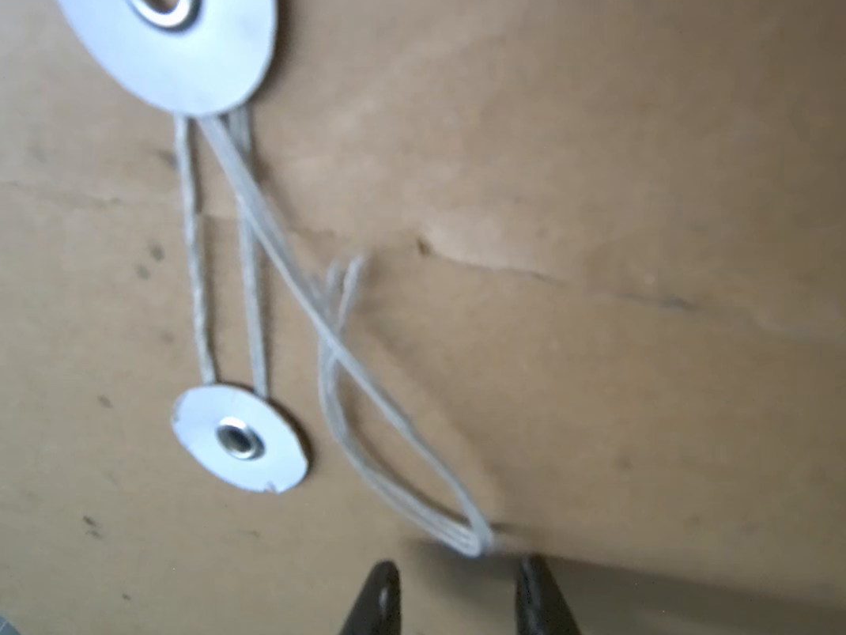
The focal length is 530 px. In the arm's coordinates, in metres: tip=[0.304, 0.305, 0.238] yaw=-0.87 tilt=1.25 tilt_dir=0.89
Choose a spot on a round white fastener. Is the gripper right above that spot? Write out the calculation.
Round white fastener: at (231, 427)
Spot straight below the gripper: (478, 601)
Offset right in the picture ≈ -0.027 m
Offset up in the picture ≈ 0.020 m
Picture right, in the arm's axes = (cos(yaw), sin(yaw)) = (cos(-0.87), sin(-0.87)) = (0.645, -0.764)
Picture up, in the arm's axes = (-sin(yaw), cos(yaw)) = (0.764, 0.645)
Move = offset right × picture right + offset up × picture up = -0.027 × (0.645, -0.764) + 0.020 × (0.764, 0.645) = (-0.002, 0.034) m
New position = tip + move = (0.304, 0.305) + (-0.002, 0.034) = (0.302, 0.339) m
Length of the move = √((-0.002)² + 0.034²) = 0.034 m
Lined up (within 0.02 m)? 0.034 ≥ 0.02, so no
